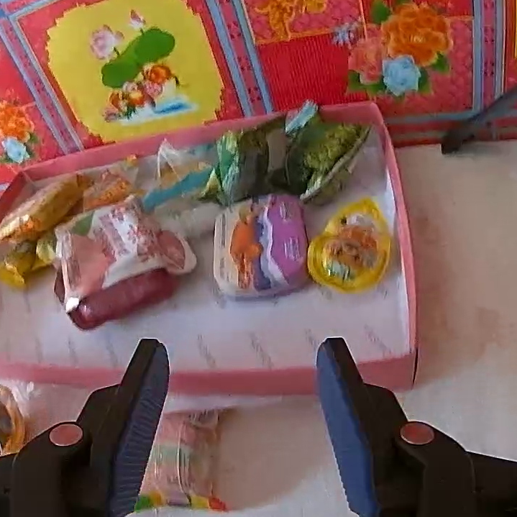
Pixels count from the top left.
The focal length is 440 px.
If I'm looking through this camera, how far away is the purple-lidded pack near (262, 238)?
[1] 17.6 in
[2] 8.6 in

2

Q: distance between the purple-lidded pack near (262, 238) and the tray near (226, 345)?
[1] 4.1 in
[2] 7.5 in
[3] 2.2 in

3

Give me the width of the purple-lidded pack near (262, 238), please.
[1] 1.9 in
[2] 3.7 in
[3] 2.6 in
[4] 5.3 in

1

